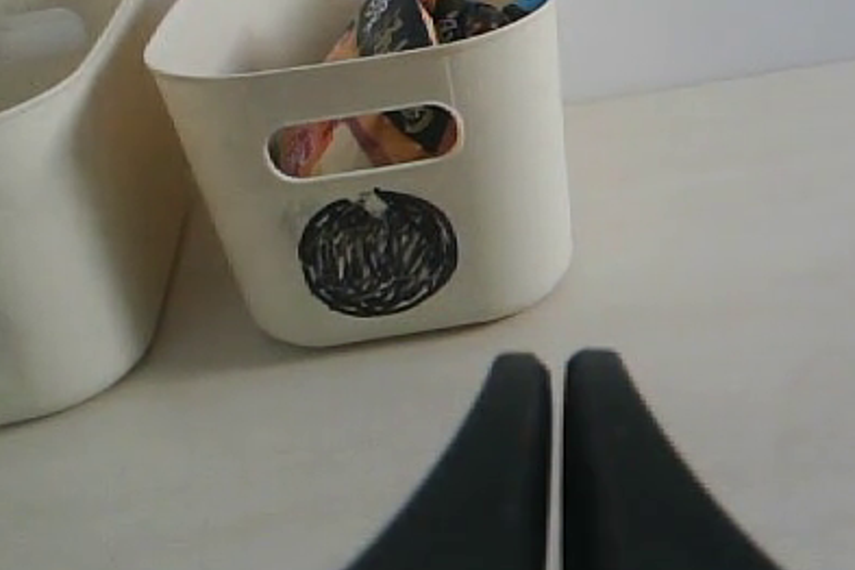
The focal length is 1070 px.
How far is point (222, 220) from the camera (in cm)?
46.5
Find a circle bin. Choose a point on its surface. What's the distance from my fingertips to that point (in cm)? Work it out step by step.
Where the fingertips would meet: at (561, 424), depth ≈ 12.0 cm
Circle bin: at (484, 166), depth ≈ 44.7 cm
Forward = object depth - fingertip depth = 44.7 - 12.0 = 32.7 cm
Right of the fingertips ≈ -3.4 cm
Down from the fingertips ≈ -2.1 cm
Total distance = sqrt(forward^2 + right^2 + down^2) = sqrt(32.7^2 + (-3.4)^2 + (-2.1)^2) = 32.9 cm
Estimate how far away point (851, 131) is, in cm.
60.9
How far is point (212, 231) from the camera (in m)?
0.605
